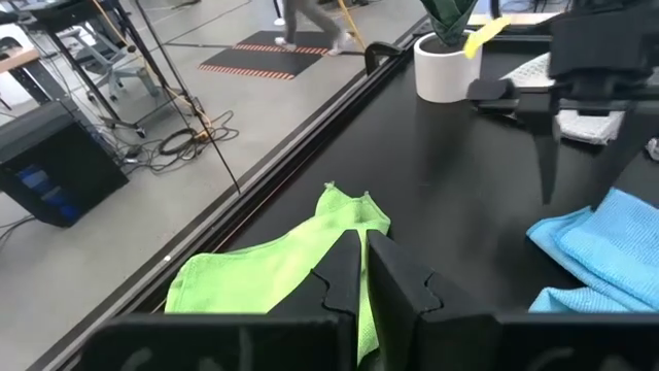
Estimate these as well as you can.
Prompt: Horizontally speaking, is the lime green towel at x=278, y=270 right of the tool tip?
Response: No

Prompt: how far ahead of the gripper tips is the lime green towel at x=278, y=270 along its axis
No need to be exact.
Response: 0.19 meters

